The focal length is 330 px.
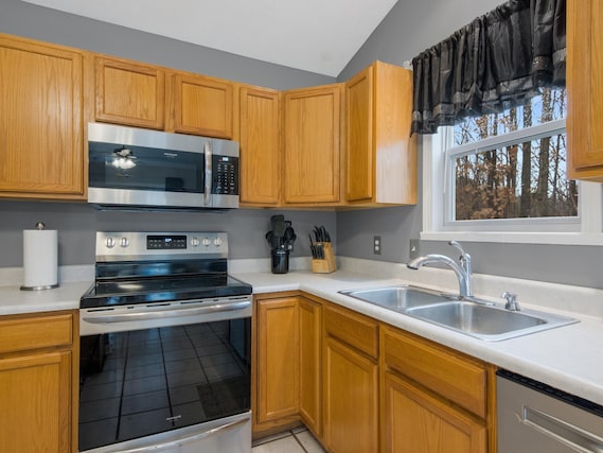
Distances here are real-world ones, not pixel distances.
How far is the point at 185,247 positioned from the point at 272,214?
70cm

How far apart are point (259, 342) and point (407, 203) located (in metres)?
1.21

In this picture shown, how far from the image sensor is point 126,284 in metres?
1.94

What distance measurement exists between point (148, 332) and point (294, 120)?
1572 millimetres

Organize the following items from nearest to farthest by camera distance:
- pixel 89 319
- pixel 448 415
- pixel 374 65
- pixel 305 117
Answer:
pixel 448 415, pixel 89 319, pixel 374 65, pixel 305 117

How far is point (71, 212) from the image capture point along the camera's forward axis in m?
2.09

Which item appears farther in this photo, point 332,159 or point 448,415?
point 332,159

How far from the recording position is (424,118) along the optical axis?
1.90 metres

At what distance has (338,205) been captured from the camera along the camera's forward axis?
2.22 m

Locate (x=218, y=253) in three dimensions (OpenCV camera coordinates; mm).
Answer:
(-582, 187, 2374)

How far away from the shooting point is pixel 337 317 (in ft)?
5.46

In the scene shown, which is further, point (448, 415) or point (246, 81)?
point (246, 81)

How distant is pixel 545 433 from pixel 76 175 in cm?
221

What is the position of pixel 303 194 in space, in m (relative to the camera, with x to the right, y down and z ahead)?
(0.02, -0.22, 2.28)

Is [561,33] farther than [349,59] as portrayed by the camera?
No

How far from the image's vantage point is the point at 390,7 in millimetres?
2255

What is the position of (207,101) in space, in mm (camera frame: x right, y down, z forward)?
(-592, -787, 2119)

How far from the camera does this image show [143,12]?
6.98 ft

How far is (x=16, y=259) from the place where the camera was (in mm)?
1969

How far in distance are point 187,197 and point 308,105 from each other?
1006mm

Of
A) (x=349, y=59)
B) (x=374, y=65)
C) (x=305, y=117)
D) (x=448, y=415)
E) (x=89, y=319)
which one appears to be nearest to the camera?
(x=448, y=415)

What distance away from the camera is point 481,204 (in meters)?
1.81

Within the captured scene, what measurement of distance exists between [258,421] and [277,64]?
2.51m
